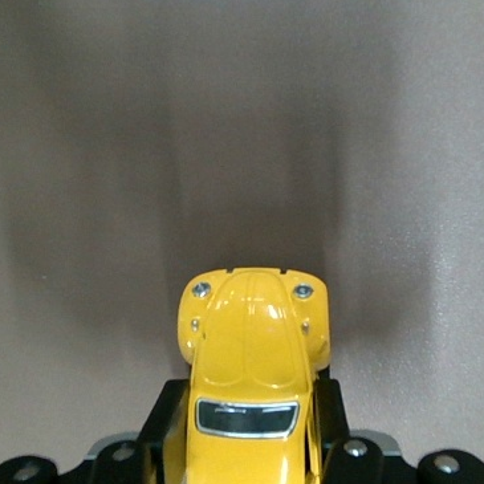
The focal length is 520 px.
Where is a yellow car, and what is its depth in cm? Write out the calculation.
Pixel: (252, 324)
Edge pixels: (188, 400), (313, 400)
Span in the image = 313 - 188 = 125 px
Physical span: about 3.4 cm
Distance = focal length * physical span / span in the image = 520 * 3.4 / 125 = 14.1 cm
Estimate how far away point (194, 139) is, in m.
0.16
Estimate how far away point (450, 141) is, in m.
0.16
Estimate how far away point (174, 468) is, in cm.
13.3
